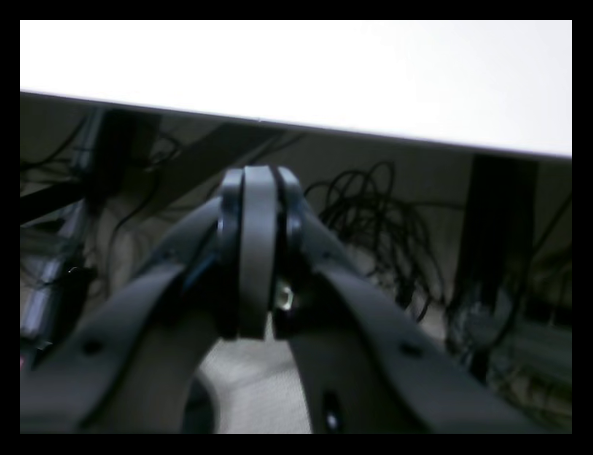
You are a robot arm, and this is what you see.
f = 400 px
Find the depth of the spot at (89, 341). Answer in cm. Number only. 6.1
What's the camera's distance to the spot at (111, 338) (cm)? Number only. 6.1
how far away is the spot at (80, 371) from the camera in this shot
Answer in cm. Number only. 5.5
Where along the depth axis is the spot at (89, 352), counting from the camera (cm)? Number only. 5.9
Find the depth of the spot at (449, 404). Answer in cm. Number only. 5.6
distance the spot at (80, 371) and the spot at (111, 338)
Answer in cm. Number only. 0.7
